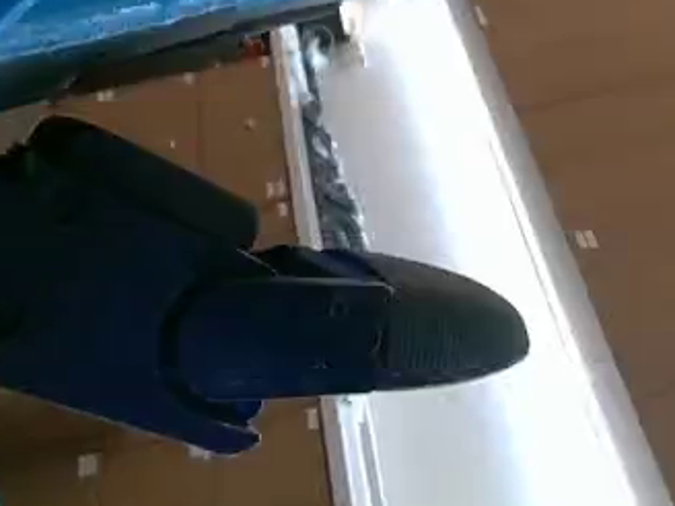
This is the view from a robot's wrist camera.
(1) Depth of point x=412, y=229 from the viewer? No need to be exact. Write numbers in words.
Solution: Two hundred sixty-two centimetres
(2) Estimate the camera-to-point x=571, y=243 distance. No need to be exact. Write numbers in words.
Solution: Two hundred eighteen centimetres
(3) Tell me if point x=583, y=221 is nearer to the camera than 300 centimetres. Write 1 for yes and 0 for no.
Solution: 1
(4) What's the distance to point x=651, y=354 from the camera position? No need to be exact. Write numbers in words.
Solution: One hundred ninety-five centimetres
